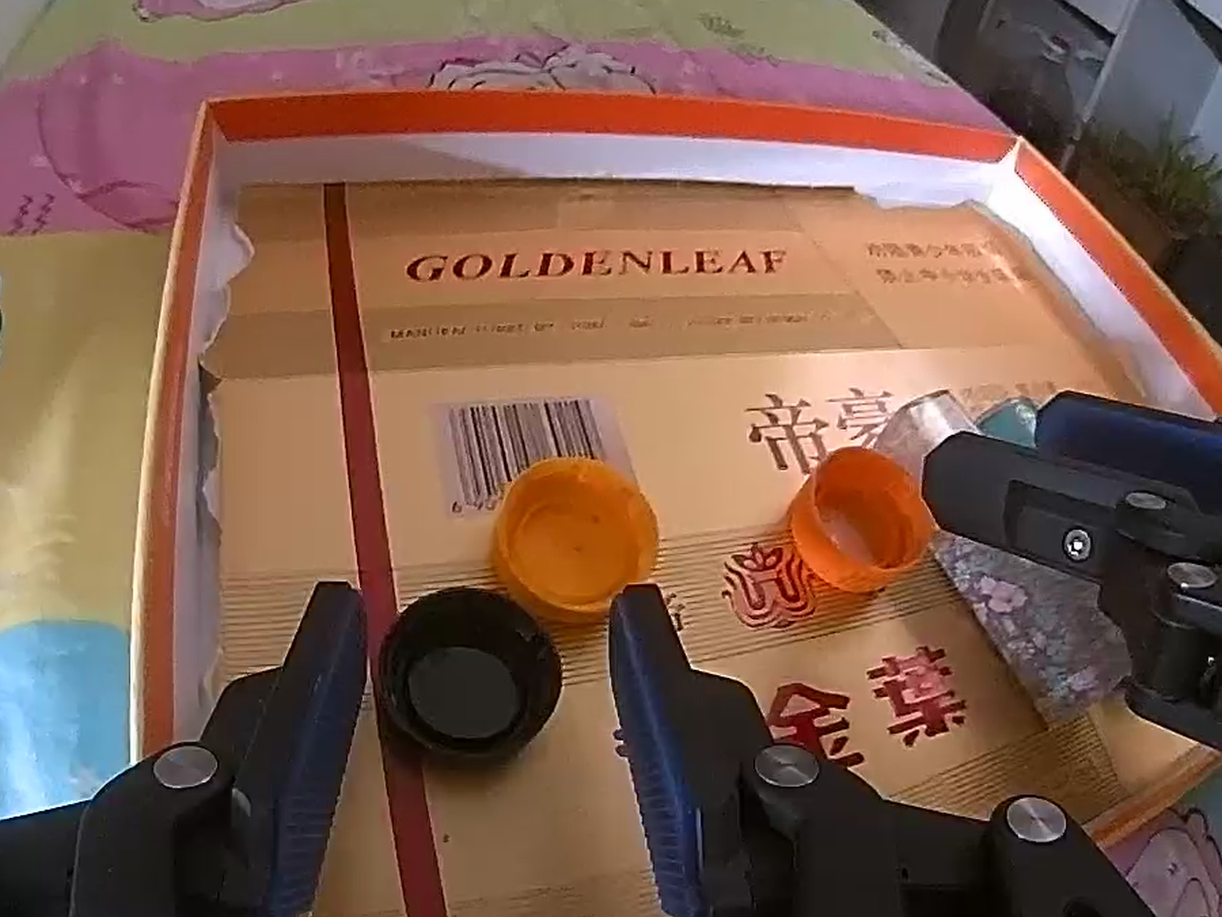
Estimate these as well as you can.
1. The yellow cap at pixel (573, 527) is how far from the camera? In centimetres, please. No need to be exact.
~16 centimetres
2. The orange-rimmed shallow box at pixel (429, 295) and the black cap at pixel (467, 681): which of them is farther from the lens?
The orange-rimmed shallow box
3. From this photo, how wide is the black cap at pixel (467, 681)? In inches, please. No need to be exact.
~1 inch
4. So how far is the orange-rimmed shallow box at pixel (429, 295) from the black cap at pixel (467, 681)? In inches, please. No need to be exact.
~4 inches
